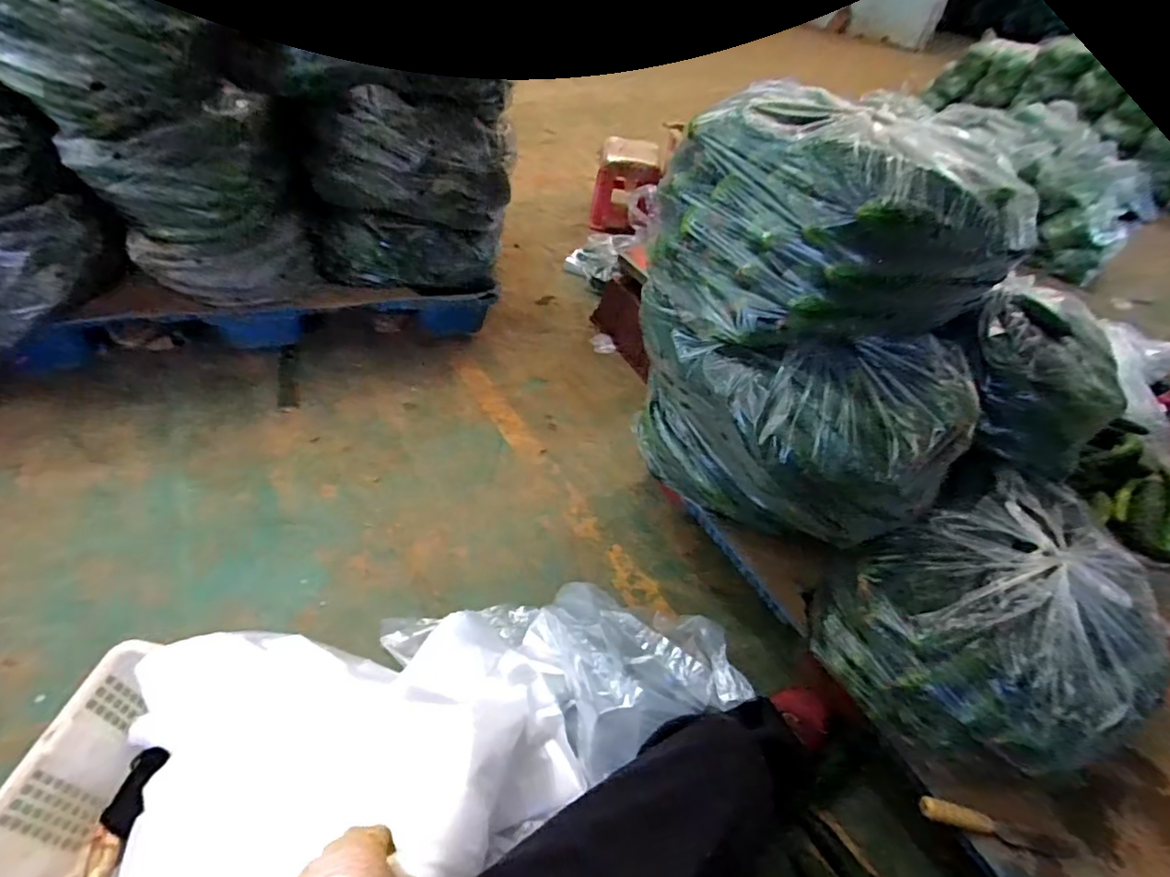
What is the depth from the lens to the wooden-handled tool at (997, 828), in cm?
70.5
